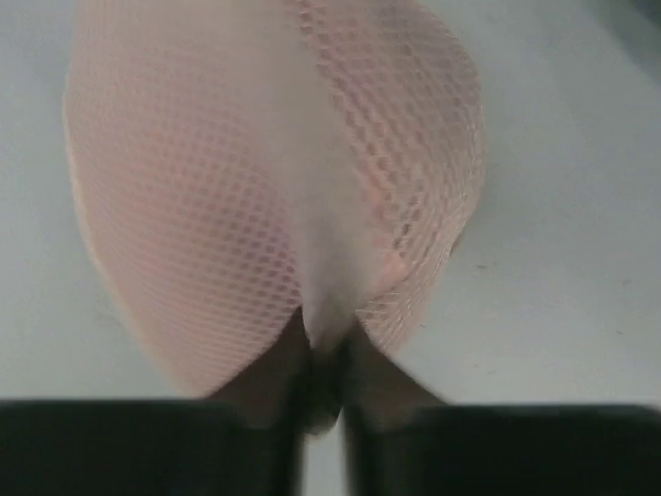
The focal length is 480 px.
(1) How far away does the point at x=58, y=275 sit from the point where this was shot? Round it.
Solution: 10 inches
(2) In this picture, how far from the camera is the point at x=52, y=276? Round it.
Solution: 10 inches
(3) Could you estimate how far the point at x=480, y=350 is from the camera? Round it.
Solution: 9 inches
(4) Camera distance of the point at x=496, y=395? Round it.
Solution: 9 inches
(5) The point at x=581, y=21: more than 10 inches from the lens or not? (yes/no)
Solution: no
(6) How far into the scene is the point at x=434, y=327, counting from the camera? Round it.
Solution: 9 inches
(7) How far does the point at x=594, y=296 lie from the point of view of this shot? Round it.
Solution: 9 inches
